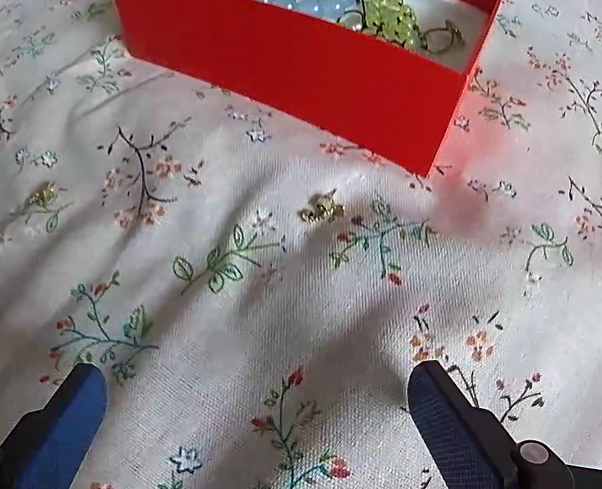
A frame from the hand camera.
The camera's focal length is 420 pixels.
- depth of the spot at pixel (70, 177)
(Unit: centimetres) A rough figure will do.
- 17 centimetres
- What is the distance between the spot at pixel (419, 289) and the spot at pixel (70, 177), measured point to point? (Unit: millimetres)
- 152 millimetres
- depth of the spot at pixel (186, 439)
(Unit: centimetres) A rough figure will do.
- 12 centimetres
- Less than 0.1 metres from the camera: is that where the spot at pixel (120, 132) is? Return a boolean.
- False
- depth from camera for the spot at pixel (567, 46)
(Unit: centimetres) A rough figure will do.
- 22 centimetres
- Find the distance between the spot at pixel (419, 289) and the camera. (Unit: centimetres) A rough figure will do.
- 14 centimetres
